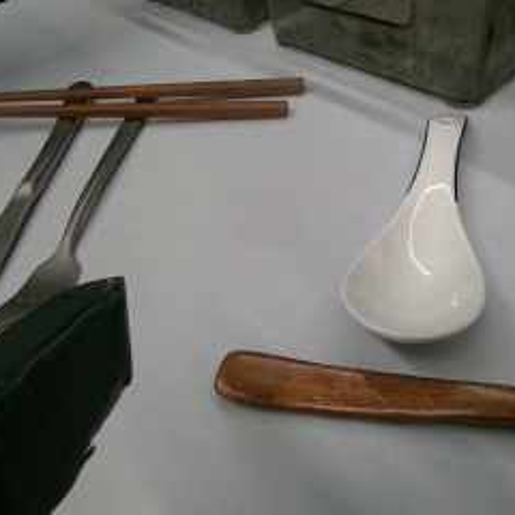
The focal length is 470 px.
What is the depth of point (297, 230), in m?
0.185
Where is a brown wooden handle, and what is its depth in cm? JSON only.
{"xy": [262, 380], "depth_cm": 13.9}
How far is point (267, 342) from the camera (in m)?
0.154
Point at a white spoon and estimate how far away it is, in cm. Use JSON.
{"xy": [413, 282], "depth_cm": 14.6}
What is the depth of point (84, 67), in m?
0.329
